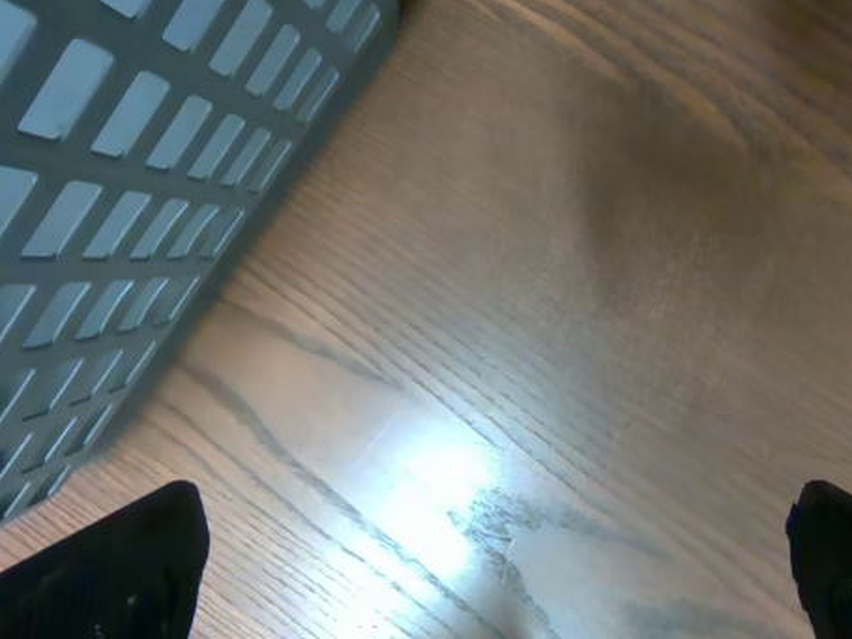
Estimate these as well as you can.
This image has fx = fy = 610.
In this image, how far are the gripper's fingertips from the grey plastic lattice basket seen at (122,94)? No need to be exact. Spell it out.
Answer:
Fifteen centimetres
